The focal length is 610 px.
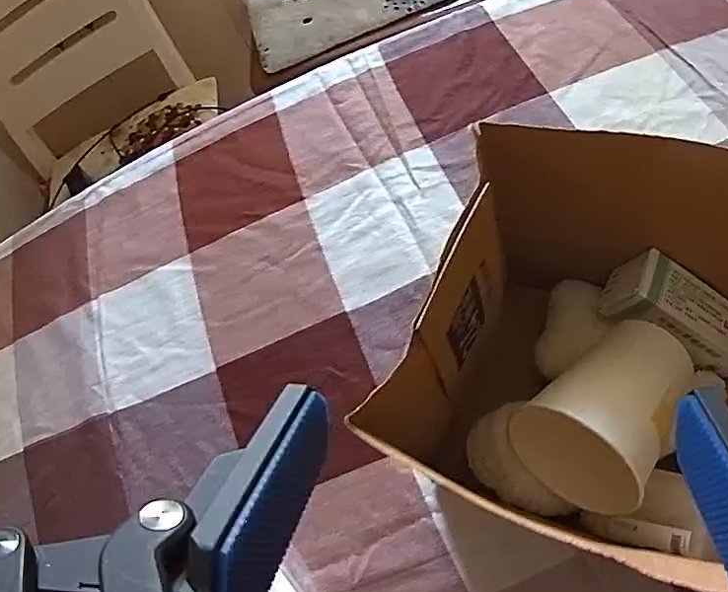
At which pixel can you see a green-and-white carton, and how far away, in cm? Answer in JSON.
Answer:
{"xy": [685, 309], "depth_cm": 28.0}

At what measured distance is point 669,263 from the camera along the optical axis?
0.285m

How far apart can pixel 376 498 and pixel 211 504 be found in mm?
287

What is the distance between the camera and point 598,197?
26.4 cm

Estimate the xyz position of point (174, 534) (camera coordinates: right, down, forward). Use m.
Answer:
(-0.029, 0.035, 0.081)

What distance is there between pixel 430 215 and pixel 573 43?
0.201m

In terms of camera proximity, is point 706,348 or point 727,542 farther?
point 706,348

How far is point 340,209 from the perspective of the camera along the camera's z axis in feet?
1.471

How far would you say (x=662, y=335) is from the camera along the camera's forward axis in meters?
0.261

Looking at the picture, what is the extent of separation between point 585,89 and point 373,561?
0.376 metres

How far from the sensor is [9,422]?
465 millimetres

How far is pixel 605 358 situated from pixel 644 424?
3.7cm

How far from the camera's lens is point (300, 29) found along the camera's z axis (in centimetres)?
100.9

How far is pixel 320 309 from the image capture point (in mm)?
420

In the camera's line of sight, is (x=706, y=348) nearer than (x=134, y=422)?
Yes

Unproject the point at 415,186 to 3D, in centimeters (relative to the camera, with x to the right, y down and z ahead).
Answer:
(3.7, -8.0, 43.8)

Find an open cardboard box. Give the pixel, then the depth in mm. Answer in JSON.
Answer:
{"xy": [709, 200], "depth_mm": 236}

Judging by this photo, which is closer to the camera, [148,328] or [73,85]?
[148,328]

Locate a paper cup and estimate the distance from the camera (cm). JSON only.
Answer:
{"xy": [601, 422], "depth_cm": 22.7}

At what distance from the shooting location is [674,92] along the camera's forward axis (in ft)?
1.338
